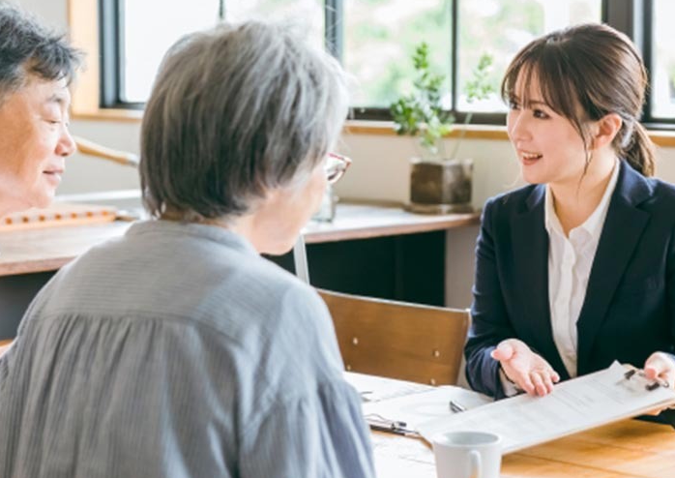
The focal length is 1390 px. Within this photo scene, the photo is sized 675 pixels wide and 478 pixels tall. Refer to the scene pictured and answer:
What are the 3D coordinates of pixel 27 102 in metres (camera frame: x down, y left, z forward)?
(-0.21, 0.47, 2.12)

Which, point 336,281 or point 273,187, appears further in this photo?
point 336,281

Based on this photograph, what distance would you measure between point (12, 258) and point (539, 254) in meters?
1.27

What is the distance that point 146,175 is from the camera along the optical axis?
145 centimetres

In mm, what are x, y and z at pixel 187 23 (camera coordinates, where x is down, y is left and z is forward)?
(-822, 575, 5325)

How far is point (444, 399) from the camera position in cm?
231

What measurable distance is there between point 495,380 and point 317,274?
1722mm

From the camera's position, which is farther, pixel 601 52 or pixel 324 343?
pixel 601 52

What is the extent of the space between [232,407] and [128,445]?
0.37 feet

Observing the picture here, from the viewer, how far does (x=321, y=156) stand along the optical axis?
57.4 inches

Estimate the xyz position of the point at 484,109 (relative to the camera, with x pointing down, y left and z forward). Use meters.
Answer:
(-0.40, -0.46, 4.33)

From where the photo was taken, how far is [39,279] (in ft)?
11.0

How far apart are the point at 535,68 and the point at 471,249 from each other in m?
1.82

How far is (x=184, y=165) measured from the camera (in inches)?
55.3

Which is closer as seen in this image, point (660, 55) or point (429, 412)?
point (429, 412)

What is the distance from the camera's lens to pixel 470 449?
176cm

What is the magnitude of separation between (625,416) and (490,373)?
1.21ft

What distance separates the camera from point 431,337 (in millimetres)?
2776

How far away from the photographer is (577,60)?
95.0 inches

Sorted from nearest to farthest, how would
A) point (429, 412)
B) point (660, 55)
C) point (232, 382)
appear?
1. point (232, 382)
2. point (429, 412)
3. point (660, 55)

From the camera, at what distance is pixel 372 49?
474cm

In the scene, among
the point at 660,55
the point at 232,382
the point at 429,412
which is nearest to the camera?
the point at 232,382

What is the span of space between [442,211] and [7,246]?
4.47 feet
